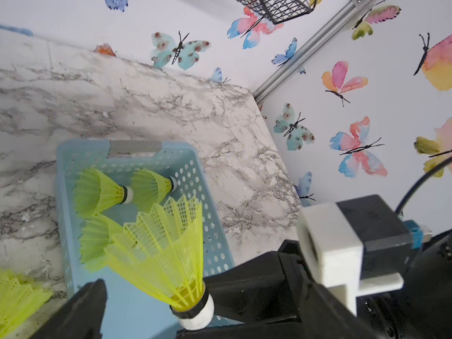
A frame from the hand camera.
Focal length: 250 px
In the wrist camera image, the vertical offset of the light blue storage box at (x=140, y=326) from the gripper's pointing line is 25.7 cm down.
In the wrist camera image, the vertical offset of the shuttlecock at (x=12, y=297) from the gripper's pointing line is 13.7 cm down.
The horizontal offset in the image from the tool tip to the light blue storage box at (x=140, y=326) is 8.2 cm left.
Centering the tool tip on the shuttlecock at (x=12, y=297) calls for a sideways translation of 18.2 cm left.
The axial distance from the jaws to the light blue storage box at (x=140, y=326) is 13.5 cm.
Ignoring sideways offset, the shuttlecock at (x=12, y=297) is ahead of the fingertips along the gripper's axis by 9.1 cm.
